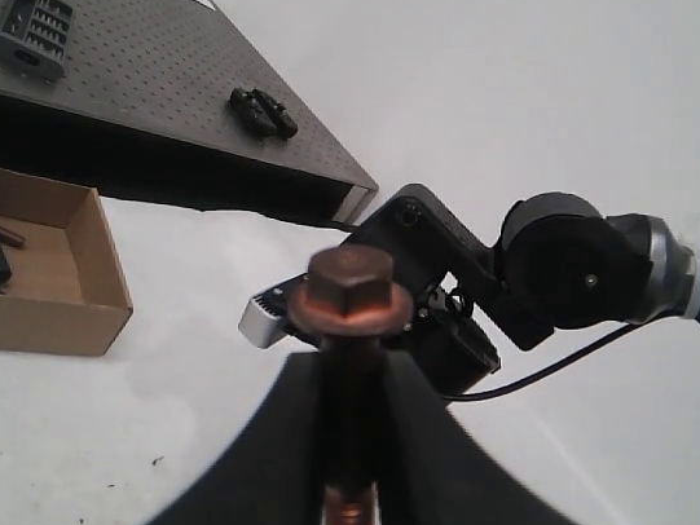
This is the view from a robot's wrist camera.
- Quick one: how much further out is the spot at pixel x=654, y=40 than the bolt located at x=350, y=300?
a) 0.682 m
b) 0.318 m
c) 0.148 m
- a) 0.682 m
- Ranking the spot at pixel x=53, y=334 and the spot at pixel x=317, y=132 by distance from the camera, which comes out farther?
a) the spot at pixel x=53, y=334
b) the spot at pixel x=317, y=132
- b) the spot at pixel x=317, y=132
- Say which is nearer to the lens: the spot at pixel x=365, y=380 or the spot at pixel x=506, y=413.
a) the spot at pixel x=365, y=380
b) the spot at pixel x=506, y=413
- a) the spot at pixel x=365, y=380
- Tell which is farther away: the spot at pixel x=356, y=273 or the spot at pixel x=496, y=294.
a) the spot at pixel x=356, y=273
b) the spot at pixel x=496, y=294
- b) the spot at pixel x=496, y=294
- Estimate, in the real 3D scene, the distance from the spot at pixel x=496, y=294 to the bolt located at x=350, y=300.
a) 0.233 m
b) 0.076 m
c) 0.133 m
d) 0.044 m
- a) 0.233 m
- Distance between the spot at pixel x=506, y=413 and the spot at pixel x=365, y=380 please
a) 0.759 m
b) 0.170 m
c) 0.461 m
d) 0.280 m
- a) 0.759 m
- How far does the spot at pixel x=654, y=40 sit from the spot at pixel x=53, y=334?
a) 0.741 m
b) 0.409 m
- a) 0.741 m
